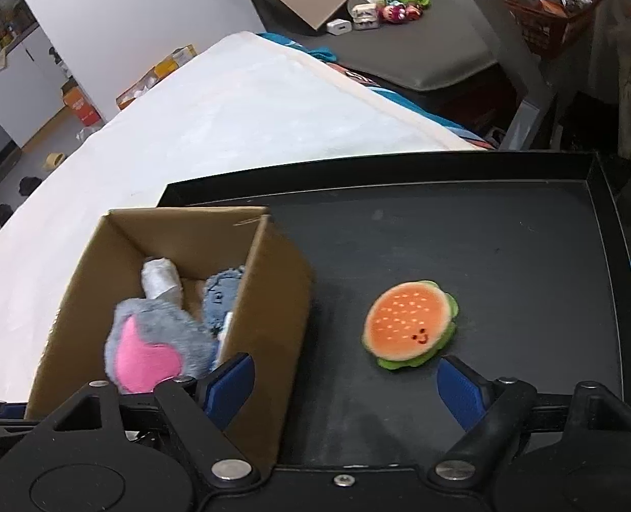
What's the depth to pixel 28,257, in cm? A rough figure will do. 51 centimeters
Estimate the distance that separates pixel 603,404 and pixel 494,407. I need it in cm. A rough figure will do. 3 centimeters
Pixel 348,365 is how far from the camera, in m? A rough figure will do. 0.26 meters
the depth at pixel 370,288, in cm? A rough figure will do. 29 centimeters
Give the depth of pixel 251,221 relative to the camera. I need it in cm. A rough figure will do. 23 centimeters
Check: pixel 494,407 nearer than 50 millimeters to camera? no
